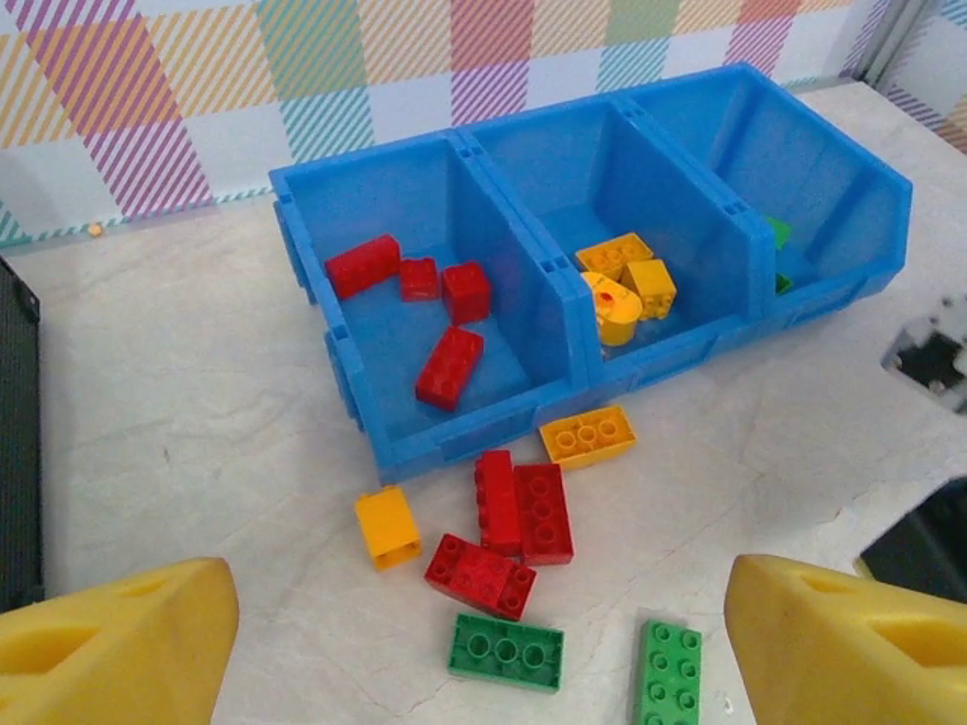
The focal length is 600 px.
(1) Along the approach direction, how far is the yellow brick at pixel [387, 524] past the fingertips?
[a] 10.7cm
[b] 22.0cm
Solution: [b]
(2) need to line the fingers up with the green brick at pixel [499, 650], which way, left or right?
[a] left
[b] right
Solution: [b]
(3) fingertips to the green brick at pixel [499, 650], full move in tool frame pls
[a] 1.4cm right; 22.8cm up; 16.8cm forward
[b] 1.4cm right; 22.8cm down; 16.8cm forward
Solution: [b]
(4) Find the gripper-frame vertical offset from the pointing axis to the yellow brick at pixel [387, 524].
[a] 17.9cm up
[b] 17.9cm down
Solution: [b]
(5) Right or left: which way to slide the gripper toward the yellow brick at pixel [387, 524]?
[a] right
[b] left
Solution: [b]
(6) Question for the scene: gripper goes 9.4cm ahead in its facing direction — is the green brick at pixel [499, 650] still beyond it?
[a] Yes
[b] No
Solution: [a]
